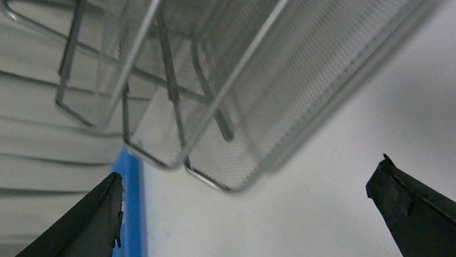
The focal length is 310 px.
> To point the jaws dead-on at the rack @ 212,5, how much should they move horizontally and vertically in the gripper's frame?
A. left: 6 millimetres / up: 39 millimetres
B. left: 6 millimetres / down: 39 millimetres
B.
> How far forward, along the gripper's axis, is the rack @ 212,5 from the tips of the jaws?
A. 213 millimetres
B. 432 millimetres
B.
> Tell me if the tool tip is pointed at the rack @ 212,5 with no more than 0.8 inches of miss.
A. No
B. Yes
A.
